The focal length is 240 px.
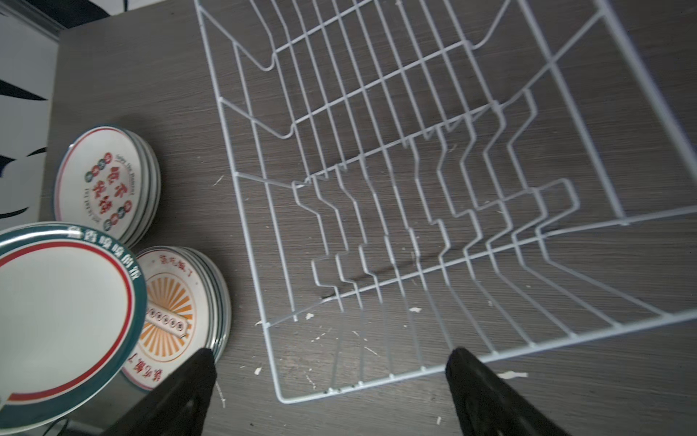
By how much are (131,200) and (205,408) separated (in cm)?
42.1

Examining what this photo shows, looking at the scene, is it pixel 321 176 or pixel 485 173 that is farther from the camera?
pixel 321 176

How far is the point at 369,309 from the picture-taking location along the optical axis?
1.021 ft

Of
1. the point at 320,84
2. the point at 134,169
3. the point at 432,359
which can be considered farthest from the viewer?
the point at 134,169

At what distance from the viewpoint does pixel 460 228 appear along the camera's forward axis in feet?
0.950

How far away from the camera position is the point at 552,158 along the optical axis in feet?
0.892

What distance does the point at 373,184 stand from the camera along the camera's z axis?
322mm

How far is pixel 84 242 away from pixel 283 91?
30.2 centimetres

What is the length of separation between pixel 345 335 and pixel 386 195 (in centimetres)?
17.8

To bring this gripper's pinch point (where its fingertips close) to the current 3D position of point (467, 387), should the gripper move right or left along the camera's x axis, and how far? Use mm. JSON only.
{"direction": "right", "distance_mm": 42}

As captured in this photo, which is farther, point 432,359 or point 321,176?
point 321,176

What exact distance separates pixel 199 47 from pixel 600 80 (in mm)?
576

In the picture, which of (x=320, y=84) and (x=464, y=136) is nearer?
(x=464, y=136)

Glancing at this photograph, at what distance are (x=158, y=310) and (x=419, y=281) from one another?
36.7 cm

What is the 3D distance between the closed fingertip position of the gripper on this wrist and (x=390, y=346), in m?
0.236

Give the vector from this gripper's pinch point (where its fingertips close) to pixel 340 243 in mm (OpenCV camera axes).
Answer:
(6, -21, 233)

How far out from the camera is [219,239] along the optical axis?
0.384m

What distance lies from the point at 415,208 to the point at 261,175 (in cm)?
22.8

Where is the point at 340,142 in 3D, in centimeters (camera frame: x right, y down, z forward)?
(0.7, -10.0, 33.8)

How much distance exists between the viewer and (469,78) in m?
0.300

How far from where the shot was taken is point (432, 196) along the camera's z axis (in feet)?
0.987

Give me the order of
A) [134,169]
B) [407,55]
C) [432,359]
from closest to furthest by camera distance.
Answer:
[432,359] → [407,55] → [134,169]

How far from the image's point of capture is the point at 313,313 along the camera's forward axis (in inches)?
13.03

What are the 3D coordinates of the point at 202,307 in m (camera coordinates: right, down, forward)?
(-0.178, 0.109, 0.327)

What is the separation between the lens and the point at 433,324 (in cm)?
28.9

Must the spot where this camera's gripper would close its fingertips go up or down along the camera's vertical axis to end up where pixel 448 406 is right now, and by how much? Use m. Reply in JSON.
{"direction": "down", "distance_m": 0.147}

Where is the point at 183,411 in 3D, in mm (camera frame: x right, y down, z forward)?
(-49, 58, 79)
